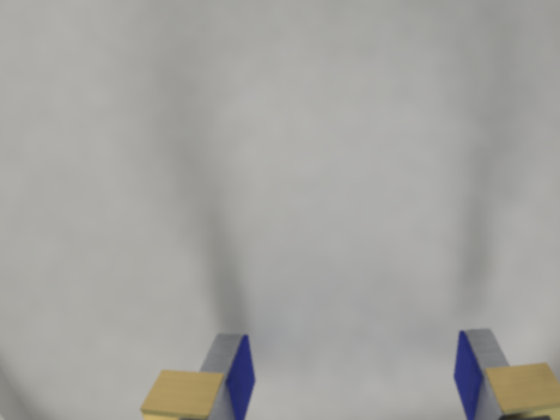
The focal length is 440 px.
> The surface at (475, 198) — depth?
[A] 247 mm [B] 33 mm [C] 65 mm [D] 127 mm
D
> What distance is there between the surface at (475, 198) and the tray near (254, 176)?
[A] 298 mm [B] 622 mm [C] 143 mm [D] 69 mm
D
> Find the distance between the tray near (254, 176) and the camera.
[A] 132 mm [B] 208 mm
A
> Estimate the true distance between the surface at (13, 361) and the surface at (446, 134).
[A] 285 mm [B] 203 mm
B
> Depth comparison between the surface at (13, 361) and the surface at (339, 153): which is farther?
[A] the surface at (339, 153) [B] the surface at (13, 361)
B
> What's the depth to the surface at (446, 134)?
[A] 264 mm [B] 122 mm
B
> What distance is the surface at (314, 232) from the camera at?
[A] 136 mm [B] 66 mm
A
